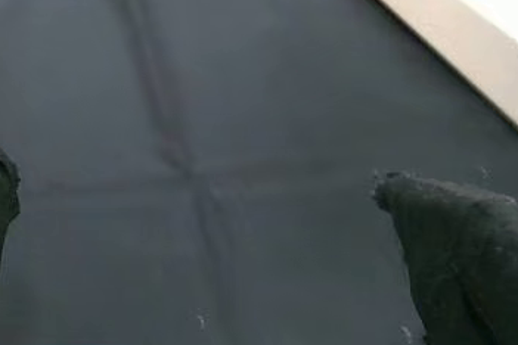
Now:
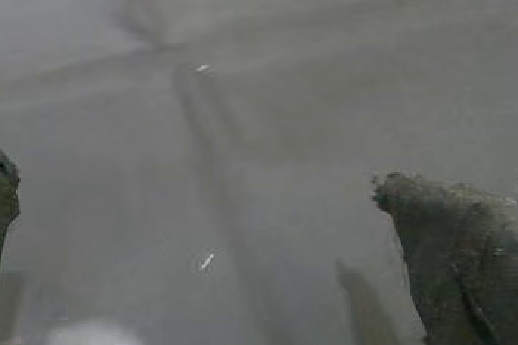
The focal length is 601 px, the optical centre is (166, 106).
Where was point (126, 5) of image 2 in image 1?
[168, 142]
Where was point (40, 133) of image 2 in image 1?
[100, 227]
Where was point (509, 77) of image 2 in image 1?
hidden
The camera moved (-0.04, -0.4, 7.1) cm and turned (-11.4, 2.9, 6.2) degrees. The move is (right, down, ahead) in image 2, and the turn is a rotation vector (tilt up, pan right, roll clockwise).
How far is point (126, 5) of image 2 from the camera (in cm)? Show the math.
Same point in image 1: (168, 142)
Lens distortion: small
Corrected for the turn = (168, 142) rotated by (11.4, -2.9, -6.2) degrees = (135, 23)
Shift in y = 23 - 5 = 18 px
Pixels from centre = 23 - 106 = -83 px
Depth = (focal length * move down - pixels from centre * move ahead) / shift = (601 * (-0.4) - (-83) * 7.1) / 18 = (-240.4 - (-589.3)) / 18 = 348.9 / 18 = 19.4 cm
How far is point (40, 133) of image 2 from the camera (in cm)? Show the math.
Same point in image 1: (100, 227)
Lens distortion: small
Corrected for the turn = (100, 227) rotated by (11.4, -2.9, -6.2) degrees = (78, 114)
Shift in x = 78 - 40 = 38 px
Pixels from centre = 78 - 166 = -88 px
Depth = (focal length * move right - pixels from centre * move ahead) / shift = (601 * (-0.04) - (-88) * 7.1) / 38 = (-24.04 - (-624.8)) / 38 = 600.76 / 38 = 15.8 cm
